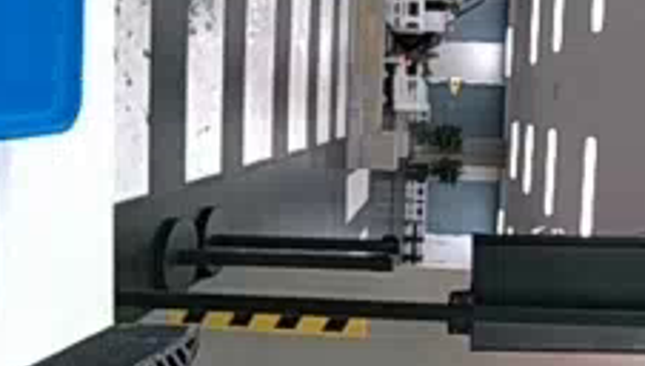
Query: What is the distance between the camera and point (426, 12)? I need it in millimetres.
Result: 8891 millimetres or so.
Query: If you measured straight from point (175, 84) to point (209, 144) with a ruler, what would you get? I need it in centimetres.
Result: Somewhere around 44.3 centimetres.
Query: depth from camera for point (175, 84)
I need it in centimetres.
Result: It's about 251.7 centimetres away.
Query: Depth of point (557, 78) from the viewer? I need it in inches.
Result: Somewhere near 305.6 inches.
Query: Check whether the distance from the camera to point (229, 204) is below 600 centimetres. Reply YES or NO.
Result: YES.
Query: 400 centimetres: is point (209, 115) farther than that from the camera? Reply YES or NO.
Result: NO.
